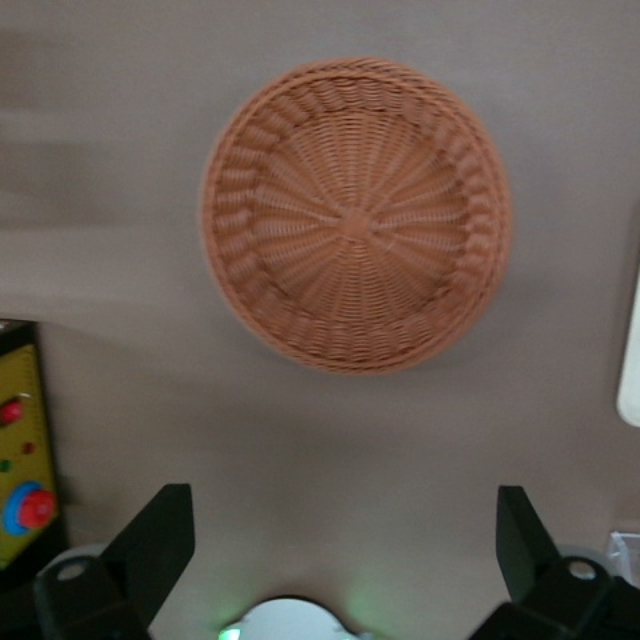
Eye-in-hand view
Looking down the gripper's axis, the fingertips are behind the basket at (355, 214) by 379 mm.
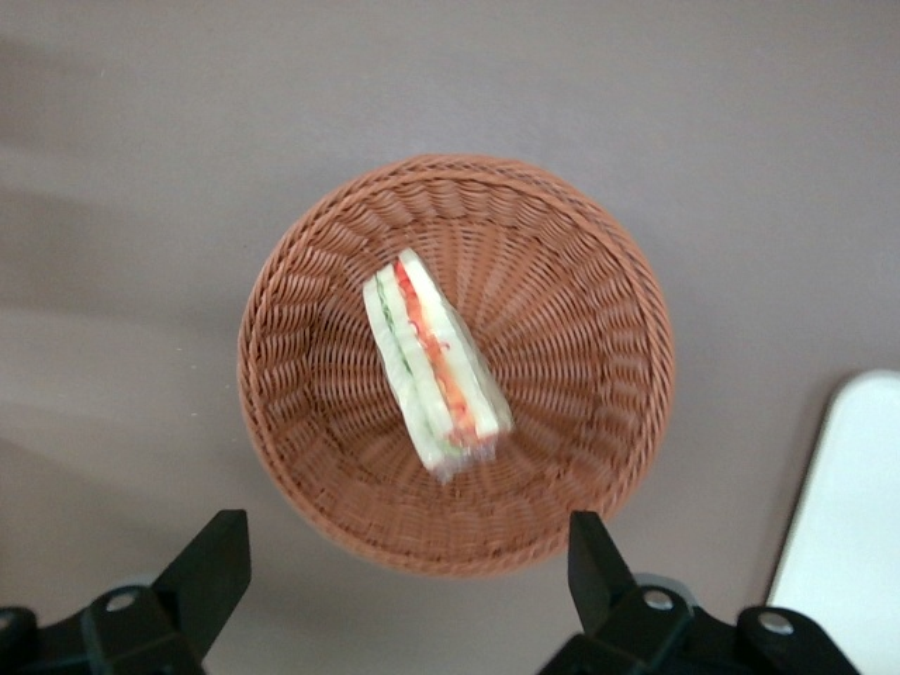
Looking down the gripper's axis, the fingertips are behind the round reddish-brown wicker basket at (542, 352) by 241 mm.
